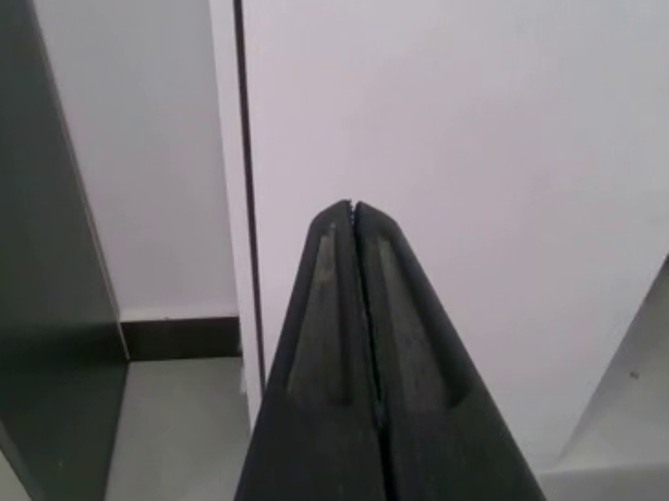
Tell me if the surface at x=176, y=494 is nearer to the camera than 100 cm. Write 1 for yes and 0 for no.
1
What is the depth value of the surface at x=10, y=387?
Looks like 41 cm.
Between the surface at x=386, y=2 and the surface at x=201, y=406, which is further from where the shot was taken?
The farther one is the surface at x=201, y=406.
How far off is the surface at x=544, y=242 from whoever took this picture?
33 cm.
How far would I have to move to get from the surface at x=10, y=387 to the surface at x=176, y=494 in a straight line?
The distance is about 28 cm.
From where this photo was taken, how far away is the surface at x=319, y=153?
It's 28 cm away.
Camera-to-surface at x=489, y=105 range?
27 cm from the camera.
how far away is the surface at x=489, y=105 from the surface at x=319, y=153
The distance is about 8 cm.
